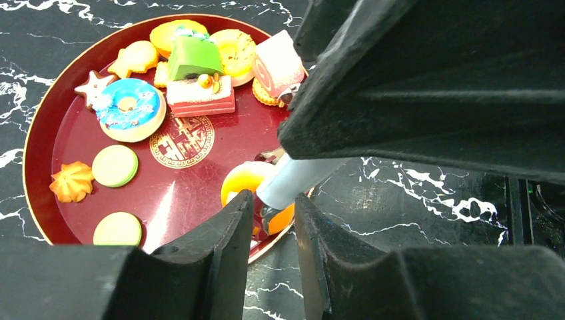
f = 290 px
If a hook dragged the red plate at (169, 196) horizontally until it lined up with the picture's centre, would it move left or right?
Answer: Right
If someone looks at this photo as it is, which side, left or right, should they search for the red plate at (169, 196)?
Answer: Left
